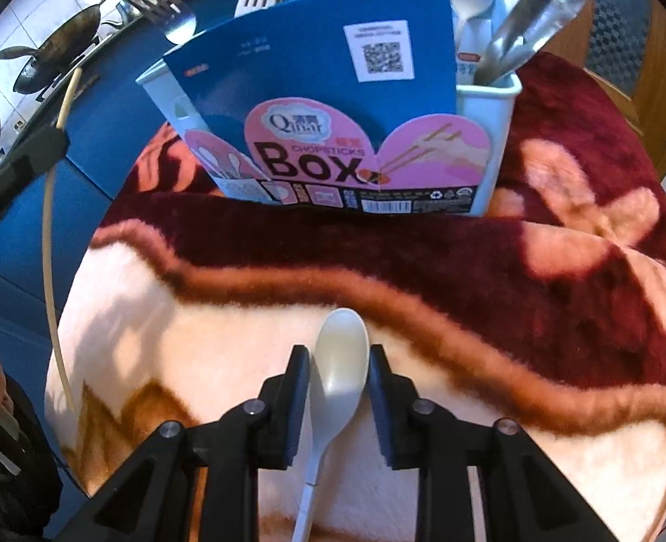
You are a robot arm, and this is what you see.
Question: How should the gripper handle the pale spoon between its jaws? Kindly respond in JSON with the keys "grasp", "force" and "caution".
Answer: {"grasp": "close both jaws evenly on opposite sides of the spoon", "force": "gentle", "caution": "avoid catching the soft blanket beneath it"}

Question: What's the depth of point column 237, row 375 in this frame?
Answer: about 13.6 centimetres

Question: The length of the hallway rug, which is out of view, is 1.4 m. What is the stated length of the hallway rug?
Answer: It is 1.4 m.

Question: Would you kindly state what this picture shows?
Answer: The picture shows a black gripper around a pale spoon, with a light blue utensil container standing behind it on a patterned plush blanket.

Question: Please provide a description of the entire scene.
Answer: A black two-jawed gripper is positioned around a pale spoon above a plush blanket patterned in cream, orange and dark red. Behind it stands a light blue container with a printed cardboard label, holding several utensils. Blue surfaces and a dark pan are visible towards the upper left.

